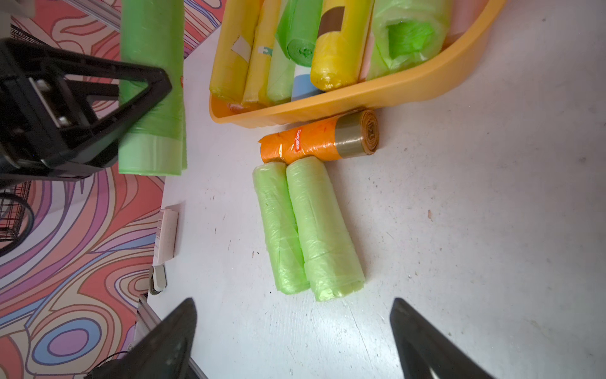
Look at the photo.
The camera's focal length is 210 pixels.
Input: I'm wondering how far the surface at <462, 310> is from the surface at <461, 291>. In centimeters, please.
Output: 1.3 cm
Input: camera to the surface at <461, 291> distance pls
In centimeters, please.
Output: 17.1 cm
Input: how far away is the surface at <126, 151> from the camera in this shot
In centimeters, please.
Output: 16.1 cm
